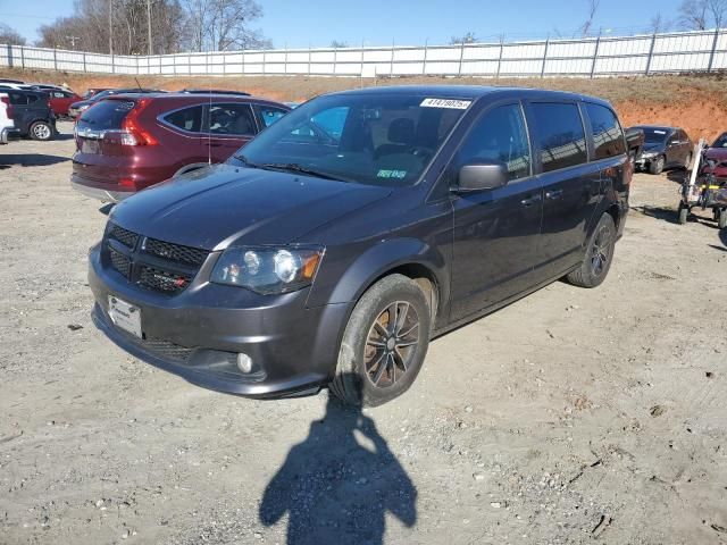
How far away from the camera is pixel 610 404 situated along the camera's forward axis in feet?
12.3

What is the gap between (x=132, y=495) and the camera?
2699 millimetres

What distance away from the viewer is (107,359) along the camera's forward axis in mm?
3982

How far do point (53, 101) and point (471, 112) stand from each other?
95.7ft

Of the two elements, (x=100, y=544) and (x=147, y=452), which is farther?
(x=147, y=452)

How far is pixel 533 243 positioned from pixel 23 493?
3671 millimetres

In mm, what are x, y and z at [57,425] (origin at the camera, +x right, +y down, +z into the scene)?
(-1718, 857, 3207)

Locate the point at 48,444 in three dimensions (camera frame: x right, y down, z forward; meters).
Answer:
(-1.68, 0.92, 3.04)

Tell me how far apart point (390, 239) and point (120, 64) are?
203 ft

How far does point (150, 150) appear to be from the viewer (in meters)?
7.02

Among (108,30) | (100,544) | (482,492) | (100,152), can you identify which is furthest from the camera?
(108,30)

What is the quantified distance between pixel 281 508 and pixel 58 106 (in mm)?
30278

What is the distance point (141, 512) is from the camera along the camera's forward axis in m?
2.59

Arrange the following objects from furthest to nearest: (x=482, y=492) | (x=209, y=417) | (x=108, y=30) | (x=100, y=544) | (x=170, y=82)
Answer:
1. (x=108, y=30)
2. (x=170, y=82)
3. (x=209, y=417)
4. (x=482, y=492)
5. (x=100, y=544)

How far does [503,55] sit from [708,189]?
31576mm

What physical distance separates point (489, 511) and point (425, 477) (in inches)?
14.1

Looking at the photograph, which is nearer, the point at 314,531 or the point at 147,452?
the point at 314,531

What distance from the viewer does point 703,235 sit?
898 cm

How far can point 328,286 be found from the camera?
9.77ft

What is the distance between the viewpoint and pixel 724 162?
1121 cm

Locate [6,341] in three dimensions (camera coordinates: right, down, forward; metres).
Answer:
(-2.62, 0.50, 4.19)

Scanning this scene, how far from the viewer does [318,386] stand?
10.2ft

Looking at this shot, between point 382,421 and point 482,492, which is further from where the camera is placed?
point 382,421
